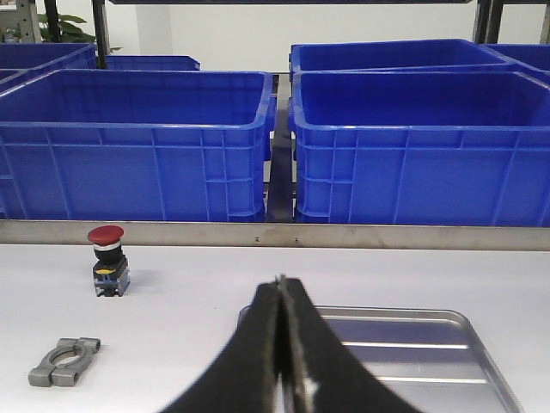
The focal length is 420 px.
How far to go forward till I'm level with the grey metal clamp block in inches?
Answer: 7.4
From the hand camera, give the grey metal clamp block's vertical offset from the gripper centerline. Give it in inches. Use signs: + is up.
Answer: -7.8
My fingers vs the grey metal clamp block: how far apart, left to right in inches? Positive means right.
Answer: -7.1
